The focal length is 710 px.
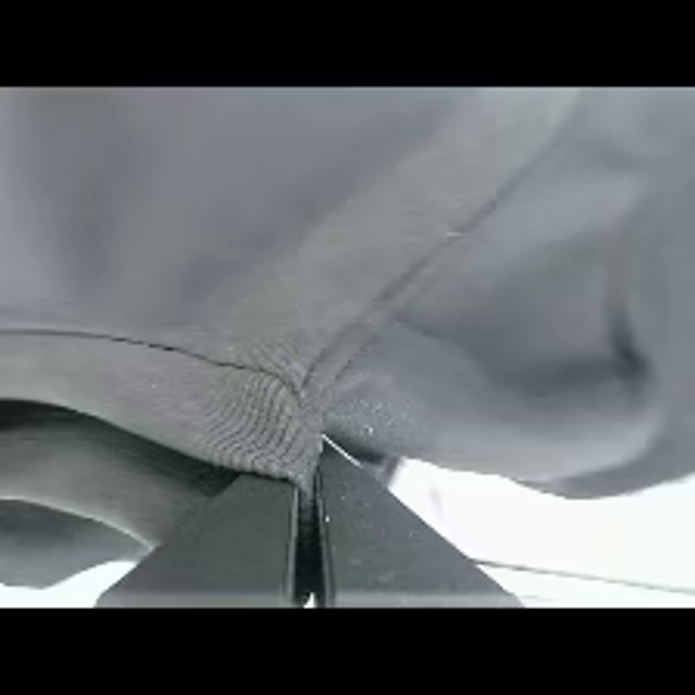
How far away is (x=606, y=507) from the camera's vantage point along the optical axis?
42.9 centimetres

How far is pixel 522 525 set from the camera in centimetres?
43.7

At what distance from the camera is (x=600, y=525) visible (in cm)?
43.2

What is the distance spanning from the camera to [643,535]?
0.430 meters

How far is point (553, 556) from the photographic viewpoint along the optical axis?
44.0 cm

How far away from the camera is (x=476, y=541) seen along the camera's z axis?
444 mm

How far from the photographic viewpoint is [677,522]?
426 mm

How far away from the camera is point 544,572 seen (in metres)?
0.443
